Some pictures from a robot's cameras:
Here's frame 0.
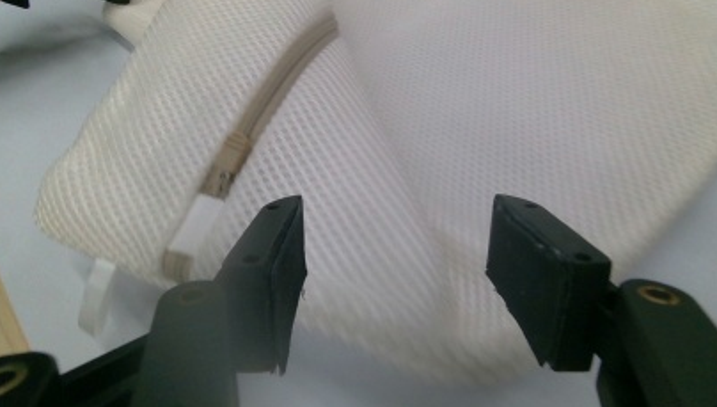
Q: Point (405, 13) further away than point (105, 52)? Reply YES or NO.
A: NO
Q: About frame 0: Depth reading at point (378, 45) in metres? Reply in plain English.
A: From the lens, point (378, 45) is about 0.270m away.
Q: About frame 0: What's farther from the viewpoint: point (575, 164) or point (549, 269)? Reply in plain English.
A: Looking at point (575, 164) and point (549, 269), the one further back is point (575, 164).
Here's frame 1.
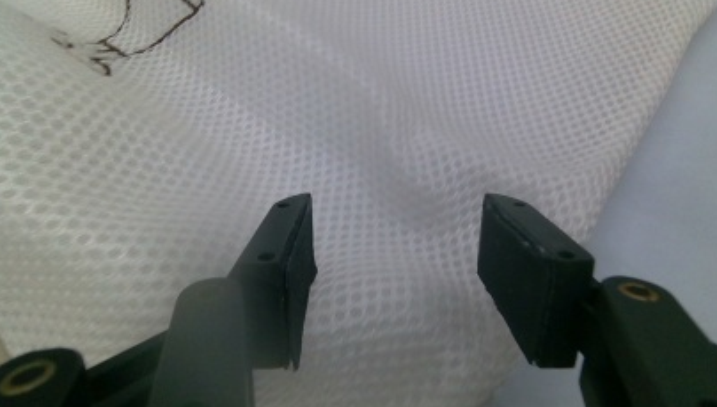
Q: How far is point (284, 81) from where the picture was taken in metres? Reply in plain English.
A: The camera is separated from point (284, 81) by 0.177m.
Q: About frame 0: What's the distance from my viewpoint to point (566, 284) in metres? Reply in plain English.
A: Relative to the camera, point (566, 284) sits at a depth of 0.069m.
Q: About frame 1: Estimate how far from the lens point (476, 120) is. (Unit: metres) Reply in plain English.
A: Measured from the camera, point (476, 120) is 0.169m away.
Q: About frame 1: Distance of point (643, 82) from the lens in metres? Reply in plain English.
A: Point (643, 82) has a depth from the camera of 0.165m.
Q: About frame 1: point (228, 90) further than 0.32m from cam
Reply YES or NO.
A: NO
